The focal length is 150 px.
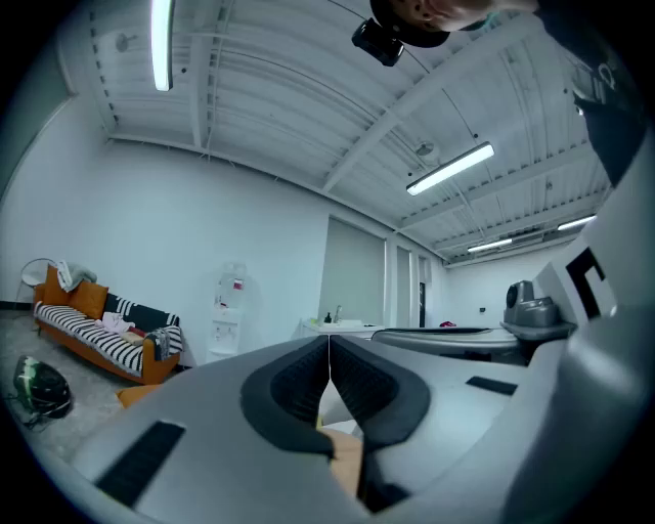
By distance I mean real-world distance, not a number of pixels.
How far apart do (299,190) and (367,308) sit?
88.66 inches

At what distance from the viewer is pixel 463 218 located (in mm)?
2560

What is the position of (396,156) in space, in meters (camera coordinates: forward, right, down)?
(1.638, 0.881, -1.344)

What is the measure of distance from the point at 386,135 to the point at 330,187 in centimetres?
103.7

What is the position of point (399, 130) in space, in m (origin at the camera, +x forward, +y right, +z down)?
(1.286, 0.789, -1.431)

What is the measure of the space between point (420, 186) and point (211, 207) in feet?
8.443

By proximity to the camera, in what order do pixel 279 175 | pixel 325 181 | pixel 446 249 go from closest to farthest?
pixel 279 175, pixel 325 181, pixel 446 249

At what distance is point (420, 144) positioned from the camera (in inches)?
45.60

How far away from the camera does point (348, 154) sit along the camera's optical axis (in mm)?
1663

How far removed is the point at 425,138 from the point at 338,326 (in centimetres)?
233.8

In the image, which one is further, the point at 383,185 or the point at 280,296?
the point at 383,185

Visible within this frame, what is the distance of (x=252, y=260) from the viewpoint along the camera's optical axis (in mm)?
1728

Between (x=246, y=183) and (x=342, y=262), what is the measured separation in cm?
183.7

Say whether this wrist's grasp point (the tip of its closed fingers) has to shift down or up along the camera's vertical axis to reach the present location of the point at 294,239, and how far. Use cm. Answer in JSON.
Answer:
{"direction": "up", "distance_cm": 35.2}

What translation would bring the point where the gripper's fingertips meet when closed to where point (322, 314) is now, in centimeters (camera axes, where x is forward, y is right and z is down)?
(201.9, -6.4, 69.4)

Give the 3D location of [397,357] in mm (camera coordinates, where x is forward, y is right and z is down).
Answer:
(71, 38, 51)

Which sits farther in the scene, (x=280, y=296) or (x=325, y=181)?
(x=325, y=181)

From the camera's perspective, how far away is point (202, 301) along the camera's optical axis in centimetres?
136.6

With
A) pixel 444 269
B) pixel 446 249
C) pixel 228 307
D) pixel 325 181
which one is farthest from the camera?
pixel 444 269

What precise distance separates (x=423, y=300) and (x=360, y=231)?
2.806 m

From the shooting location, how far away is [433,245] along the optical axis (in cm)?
388.1

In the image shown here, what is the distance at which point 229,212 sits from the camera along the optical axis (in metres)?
1.667

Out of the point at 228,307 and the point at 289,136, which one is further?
the point at 289,136

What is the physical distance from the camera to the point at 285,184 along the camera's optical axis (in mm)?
2120

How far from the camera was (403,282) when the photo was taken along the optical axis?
131.17 inches

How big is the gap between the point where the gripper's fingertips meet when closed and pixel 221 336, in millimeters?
1560

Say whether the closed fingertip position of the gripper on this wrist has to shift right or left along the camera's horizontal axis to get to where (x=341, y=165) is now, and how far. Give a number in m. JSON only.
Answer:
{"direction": "right", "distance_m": 0.176}
